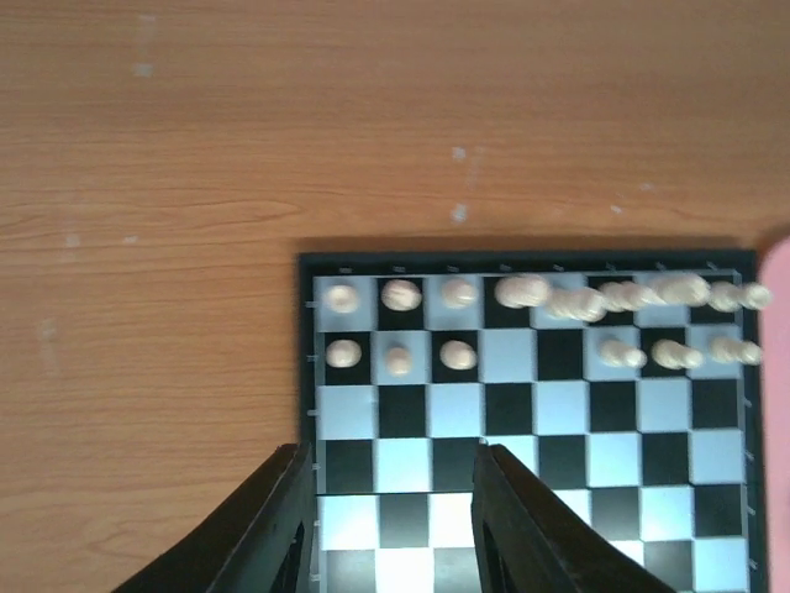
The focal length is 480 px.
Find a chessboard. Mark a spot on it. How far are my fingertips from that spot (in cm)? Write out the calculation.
Where the fingertips would meet: at (394, 473), depth ~ 9.5 cm
Chessboard: at (648, 447), depth ~ 28.6 cm
Forward = object depth - fingertip depth = 28.6 - 9.5 = 19.1 cm
Right of the fingertips ~ 15.4 cm
Down from the fingertips ~ 5.4 cm
Distance = sqrt(forward**2 + right**2 + down**2) = sqrt(19.1**2 + 15.4**2 + 5.4**2) = 25.1 cm
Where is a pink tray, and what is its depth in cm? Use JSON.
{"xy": [774, 272], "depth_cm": 30.4}
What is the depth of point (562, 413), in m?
0.285
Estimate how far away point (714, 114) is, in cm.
30.9
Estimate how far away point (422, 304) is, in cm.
28.5
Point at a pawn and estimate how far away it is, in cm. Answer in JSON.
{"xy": [725, 349], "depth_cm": 28.1}
